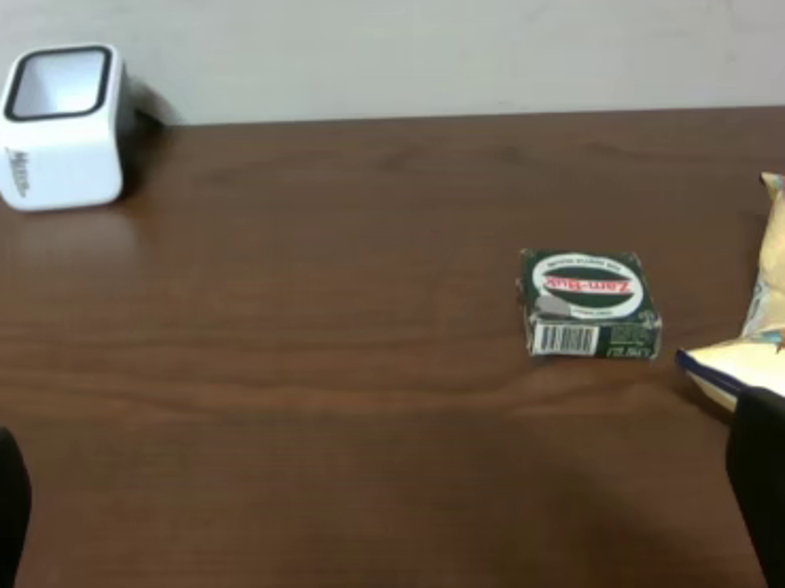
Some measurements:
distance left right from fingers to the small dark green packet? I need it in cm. right: 11.4 centimeters
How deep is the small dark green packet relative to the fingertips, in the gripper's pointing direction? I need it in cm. about 21.7 centimeters
